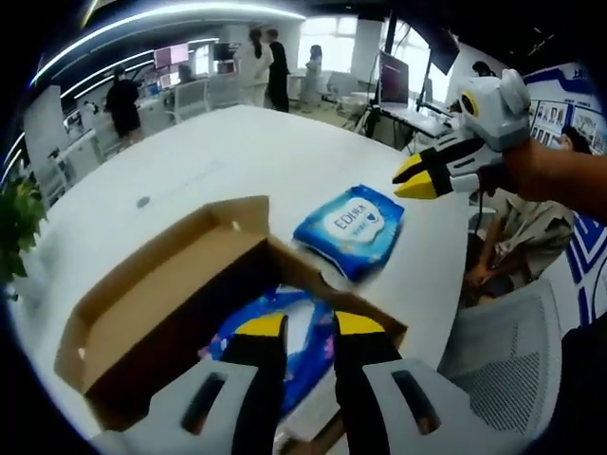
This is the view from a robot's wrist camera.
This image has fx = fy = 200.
nearer the camera, the point at column 290, row 373 or the point at column 352, row 240: The point at column 290, row 373
nearer the camera, the point at column 257, row 124 or the pack at column 351, row 225: The pack at column 351, row 225
nearer the camera, the point at column 294, row 57 or the point at column 295, row 383: The point at column 295, row 383
nearer the camera, the point at column 437, row 81 or the point at column 167, row 269: The point at column 167, row 269
measured distance the pack at column 351, row 225 to the point at column 290, row 373: 21.0 cm
distance the point at column 352, row 240 to the point at column 294, row 57: 528.5 cm
distance the point at column 437, row 81 to the point at column 167, row 269: 449.7 cm
